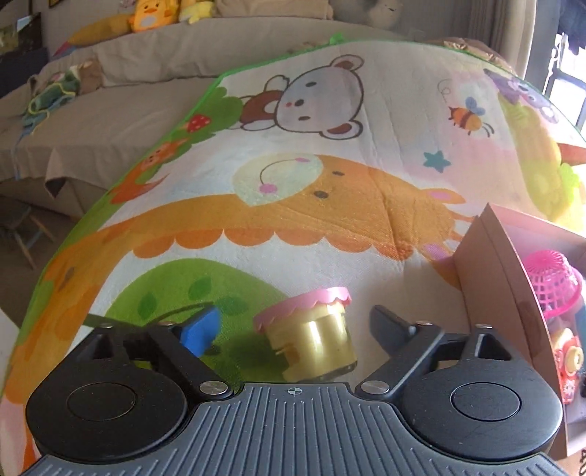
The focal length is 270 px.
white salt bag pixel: not in the image
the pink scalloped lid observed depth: 5in
